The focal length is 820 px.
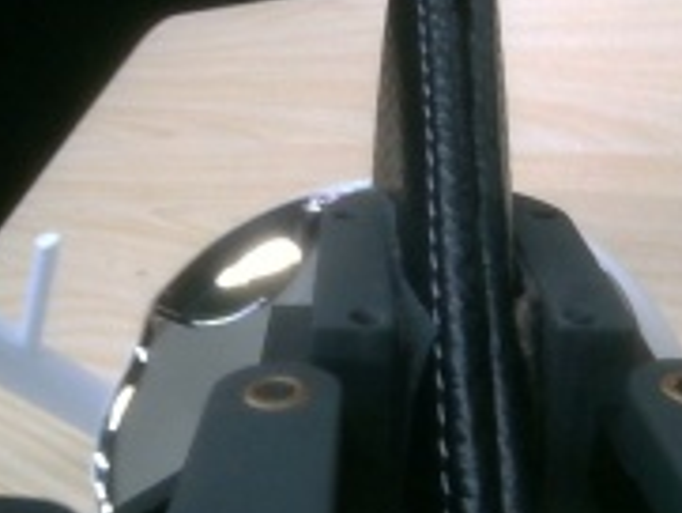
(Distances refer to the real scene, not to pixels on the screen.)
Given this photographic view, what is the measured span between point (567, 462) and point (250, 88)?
1.326 ft

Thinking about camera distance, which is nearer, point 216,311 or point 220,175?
point 216,311

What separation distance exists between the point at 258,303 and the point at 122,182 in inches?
13.12

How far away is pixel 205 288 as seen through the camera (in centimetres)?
18.4

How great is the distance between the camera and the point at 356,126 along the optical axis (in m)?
0.386

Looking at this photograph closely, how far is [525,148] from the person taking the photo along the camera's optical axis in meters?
0.320

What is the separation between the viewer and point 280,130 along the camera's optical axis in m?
0.420

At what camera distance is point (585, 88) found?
0.320 meters

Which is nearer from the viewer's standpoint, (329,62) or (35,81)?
(329,62)

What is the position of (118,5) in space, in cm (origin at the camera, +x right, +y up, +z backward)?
(-29.8, 33.8, -108.5)

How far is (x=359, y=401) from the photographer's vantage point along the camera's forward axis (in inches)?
3.17

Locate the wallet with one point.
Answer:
[450,130]

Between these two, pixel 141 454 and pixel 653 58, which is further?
pixel 653 58

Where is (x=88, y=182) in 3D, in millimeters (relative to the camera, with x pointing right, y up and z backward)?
(-157, 46, -510)

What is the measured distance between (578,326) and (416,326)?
1.7 cm

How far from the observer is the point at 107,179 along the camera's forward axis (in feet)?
1.639

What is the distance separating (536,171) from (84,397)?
0.618ft

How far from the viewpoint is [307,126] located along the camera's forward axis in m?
0.408
